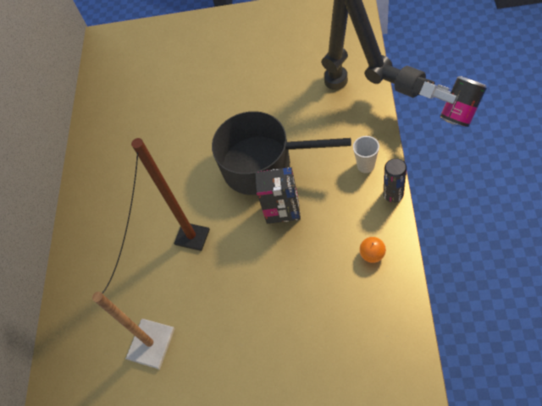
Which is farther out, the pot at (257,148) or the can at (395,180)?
The pot is farther.
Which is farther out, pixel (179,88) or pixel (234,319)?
Pixel (179,88) is farther.
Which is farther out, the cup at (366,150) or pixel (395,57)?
Pixel (395,57) is farther.
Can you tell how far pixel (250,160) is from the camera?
Somewhere near 5 ft.
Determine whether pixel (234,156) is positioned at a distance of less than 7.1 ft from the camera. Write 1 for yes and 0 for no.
1
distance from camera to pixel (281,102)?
Estimated at 6 ft.
